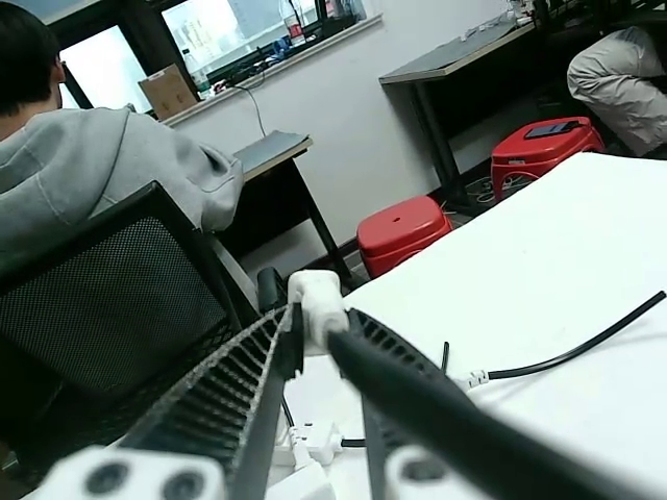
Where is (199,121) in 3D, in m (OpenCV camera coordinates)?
(-0.411, -0.389, 1.518)

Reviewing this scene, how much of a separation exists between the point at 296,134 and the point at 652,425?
1.19 metres

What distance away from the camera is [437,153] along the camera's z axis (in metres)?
1.53

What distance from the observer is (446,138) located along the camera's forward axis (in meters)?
1.52

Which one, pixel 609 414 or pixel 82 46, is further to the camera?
pixel 82 46

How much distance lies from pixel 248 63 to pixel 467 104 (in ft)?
2.45

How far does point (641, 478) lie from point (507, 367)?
10.7cm

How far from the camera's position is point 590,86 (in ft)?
3.73

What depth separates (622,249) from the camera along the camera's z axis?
1.236 ft

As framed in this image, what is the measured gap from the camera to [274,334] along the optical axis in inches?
4.55

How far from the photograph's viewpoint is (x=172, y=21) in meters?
1.53

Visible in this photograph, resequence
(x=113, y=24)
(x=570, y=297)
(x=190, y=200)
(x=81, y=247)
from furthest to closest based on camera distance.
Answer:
(x=113, y=24)
(x=190, y=200)
(x=81, y=247)
(x=570, y=297)

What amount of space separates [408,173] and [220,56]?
0.77m

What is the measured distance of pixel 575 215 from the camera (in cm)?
44.3

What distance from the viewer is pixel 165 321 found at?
0.68 meters

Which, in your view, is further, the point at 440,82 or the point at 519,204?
the point at 440,82

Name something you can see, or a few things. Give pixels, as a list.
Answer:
- two-prong plug (314, 293)

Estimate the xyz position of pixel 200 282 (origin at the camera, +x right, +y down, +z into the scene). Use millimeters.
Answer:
(-180, 56, 670)
